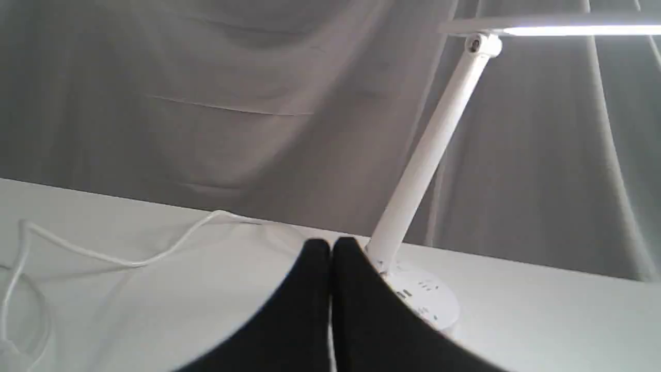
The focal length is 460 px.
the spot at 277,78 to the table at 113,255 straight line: 0.97 m
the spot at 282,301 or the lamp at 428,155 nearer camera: the spot at 282,301
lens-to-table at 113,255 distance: 0.54 m
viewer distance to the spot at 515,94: 1.40 m
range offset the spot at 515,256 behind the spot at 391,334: 1.42 m
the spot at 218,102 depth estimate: 1.46 m
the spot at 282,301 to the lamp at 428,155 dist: 0.41 m
